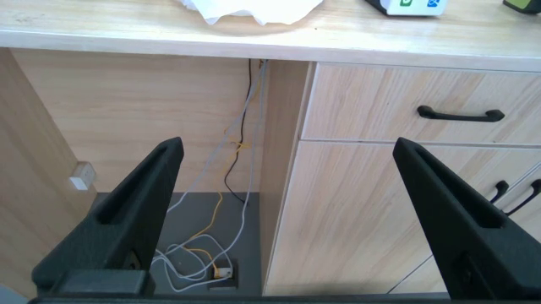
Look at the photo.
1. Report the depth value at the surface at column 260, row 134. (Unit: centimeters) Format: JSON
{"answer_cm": 110}
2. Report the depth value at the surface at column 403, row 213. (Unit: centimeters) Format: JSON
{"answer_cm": 59}
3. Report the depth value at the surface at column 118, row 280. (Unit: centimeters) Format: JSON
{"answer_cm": 6}
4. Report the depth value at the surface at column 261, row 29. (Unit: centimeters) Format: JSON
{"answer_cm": 36}
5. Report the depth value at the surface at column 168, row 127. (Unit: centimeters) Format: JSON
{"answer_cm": 106}
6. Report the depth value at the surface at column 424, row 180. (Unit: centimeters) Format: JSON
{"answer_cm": 11}
